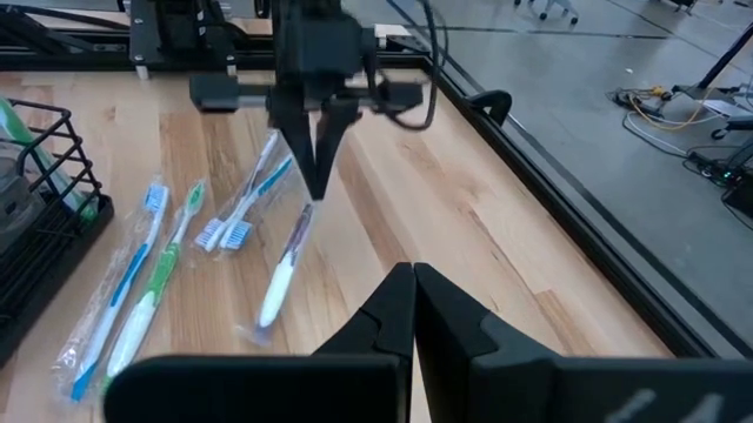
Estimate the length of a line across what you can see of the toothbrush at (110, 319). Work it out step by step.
Physical size ≈ 17.9 cm
Endpoints: (80, 399), (163, 186)
Apparent size = sqrt((163 - 80)^2 + (399 - 186)^2) = 229 px
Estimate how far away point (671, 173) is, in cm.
231.6
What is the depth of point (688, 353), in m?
0.336
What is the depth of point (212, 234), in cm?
32.9
